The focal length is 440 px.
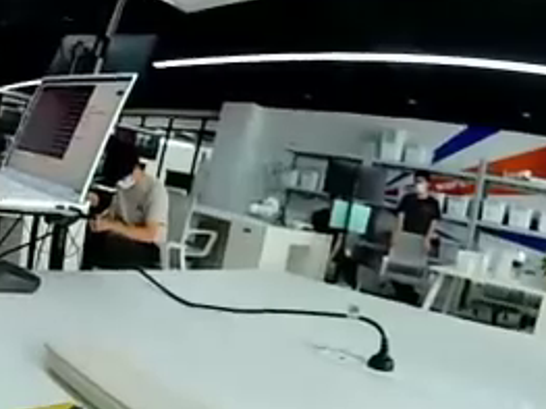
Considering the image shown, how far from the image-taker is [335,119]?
555.6 cm

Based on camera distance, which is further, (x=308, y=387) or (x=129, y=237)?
(x=129, y=237)

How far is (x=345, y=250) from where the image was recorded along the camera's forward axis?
170.02 inches

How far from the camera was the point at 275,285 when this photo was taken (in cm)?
103.8

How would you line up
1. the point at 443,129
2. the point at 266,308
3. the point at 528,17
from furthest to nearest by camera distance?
the point at 443,129, the point at 528,17, the point at 266,308

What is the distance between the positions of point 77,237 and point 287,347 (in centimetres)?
190.8

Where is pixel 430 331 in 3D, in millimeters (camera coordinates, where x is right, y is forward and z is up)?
(315, 821, -258)

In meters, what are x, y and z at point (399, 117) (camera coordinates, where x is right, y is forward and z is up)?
(1.601, 5.377, 1.129)

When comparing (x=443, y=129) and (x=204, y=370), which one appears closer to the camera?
(x=204, y=370)

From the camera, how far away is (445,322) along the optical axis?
0.94 metres

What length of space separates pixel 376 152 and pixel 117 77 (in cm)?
481.6

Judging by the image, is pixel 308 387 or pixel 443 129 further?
pixel 443 129

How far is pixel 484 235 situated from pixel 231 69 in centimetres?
369.3

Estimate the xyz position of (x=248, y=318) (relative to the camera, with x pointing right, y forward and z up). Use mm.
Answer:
(-43, 694, -184)

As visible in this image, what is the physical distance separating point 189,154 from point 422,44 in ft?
10.86

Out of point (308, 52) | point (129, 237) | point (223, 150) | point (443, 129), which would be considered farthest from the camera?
point (223, 150)

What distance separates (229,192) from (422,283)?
103.99 inches

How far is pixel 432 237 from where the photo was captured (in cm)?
472.2

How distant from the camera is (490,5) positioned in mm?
2881

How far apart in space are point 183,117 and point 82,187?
5.44 metres

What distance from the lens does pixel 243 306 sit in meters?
0.77

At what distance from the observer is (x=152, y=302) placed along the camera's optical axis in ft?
2.18

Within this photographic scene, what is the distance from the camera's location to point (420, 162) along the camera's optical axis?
16.631ft
